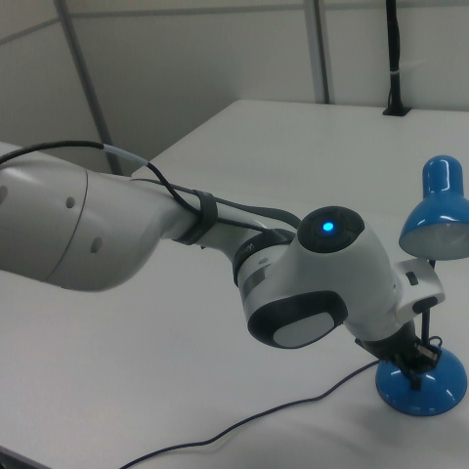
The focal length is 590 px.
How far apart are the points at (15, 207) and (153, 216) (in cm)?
12.2
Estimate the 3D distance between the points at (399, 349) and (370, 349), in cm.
3.6
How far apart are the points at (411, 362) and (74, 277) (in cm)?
49.5
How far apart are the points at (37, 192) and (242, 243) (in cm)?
26.9
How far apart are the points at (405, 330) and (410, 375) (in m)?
0.14
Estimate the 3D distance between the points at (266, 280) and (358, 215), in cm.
12.3
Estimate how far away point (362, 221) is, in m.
0.63
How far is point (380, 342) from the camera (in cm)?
74.0
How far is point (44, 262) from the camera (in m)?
0.50
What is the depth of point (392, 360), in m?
0.83
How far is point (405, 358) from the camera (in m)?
0.81
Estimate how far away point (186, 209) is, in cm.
64.4
